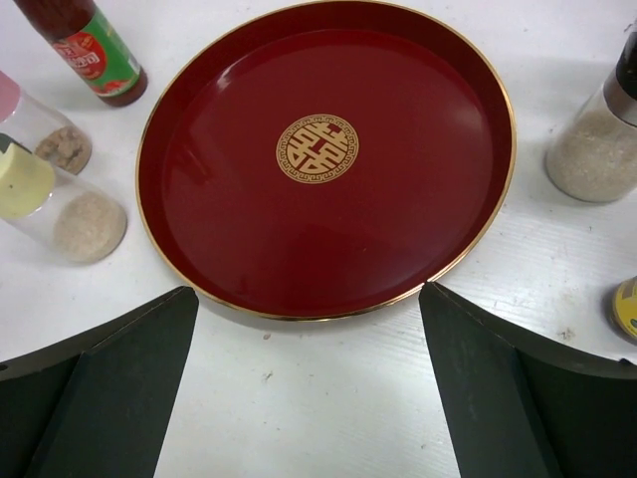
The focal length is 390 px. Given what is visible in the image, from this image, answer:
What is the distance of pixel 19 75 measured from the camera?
43.8 centimetres

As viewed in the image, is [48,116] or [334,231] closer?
[334,231]

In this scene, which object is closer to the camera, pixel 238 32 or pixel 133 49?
pixel 238 32

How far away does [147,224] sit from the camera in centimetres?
30.0

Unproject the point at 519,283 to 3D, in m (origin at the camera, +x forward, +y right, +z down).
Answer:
(0.267, 0.136, 0.028)

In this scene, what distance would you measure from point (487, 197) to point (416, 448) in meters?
0.18

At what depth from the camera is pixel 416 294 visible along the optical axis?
27.5 cm

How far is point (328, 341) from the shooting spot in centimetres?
27.3

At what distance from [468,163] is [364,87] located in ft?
0.39

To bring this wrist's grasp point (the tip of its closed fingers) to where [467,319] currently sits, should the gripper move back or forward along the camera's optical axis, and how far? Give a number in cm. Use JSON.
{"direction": "back", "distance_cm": 4.7}

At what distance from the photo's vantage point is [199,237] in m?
0.32

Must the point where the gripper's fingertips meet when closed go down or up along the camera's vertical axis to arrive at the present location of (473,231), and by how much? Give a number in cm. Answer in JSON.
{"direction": "up", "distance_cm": 2.7}

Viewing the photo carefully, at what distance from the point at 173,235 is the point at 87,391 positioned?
25.0cm

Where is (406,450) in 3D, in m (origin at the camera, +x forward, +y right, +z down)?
(0.240, 0.053, 0.128)

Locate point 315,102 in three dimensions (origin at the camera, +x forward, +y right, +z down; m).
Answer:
(0.351, -0.005, -0.126)

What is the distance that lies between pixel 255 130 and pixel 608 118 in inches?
10.22

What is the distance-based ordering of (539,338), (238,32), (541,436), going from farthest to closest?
(238,32), (539,338), (541,436)

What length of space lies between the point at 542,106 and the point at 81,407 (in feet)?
1.19

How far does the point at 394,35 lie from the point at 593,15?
0.17 m

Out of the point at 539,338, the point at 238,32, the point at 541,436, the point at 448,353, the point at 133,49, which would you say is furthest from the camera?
the point at 133,49

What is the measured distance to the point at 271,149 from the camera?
0.34 meters

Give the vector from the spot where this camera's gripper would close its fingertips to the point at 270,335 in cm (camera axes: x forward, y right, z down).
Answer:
(13.2, -3.1, 4.7)

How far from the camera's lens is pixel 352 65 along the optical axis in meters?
0.36

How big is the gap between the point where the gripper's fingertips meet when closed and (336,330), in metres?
0.13

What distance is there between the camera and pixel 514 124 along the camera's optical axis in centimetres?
28.4

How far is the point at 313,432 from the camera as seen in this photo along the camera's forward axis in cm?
25.2

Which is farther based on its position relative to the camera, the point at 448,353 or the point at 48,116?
the point at 48,116
